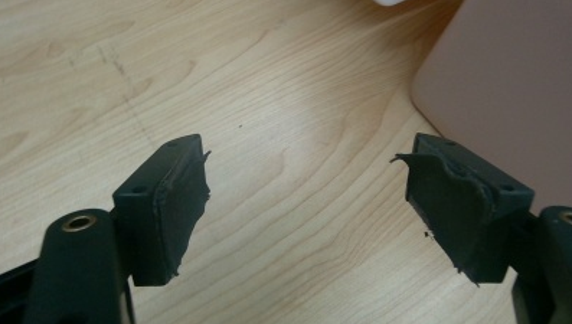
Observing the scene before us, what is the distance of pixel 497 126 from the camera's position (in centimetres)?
18.0

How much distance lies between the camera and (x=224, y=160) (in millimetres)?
199

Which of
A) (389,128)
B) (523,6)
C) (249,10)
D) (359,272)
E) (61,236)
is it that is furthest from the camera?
(249,10)

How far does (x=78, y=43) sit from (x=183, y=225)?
0.211m

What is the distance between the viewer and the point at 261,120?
21.4cm

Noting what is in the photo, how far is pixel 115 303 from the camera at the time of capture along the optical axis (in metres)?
0.051

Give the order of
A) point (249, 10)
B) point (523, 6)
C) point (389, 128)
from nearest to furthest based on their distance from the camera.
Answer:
point (523, 6)
point (389, 128)
point (249, 10)

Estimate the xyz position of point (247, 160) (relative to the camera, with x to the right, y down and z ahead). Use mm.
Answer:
(-25, -1, 200)

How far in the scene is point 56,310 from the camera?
49 mm

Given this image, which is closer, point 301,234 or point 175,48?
point 301,234

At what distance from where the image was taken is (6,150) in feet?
0.618

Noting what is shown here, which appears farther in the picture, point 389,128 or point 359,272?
point 389,128

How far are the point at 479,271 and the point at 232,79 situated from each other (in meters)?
0.192

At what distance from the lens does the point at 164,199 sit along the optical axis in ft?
0.246

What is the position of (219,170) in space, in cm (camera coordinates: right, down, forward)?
(-4.1, 0.5, 19.5)

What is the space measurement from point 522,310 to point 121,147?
0.670 feet

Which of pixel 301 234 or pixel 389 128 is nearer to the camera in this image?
pixel 301 234

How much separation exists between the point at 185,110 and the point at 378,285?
0.164 metres

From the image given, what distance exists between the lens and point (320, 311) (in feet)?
0.553

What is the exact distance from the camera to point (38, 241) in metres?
0.169

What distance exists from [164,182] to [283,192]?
12.1 cm

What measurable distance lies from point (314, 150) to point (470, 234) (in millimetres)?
135

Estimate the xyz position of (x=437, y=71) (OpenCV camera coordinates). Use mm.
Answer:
(97, -58, 200)
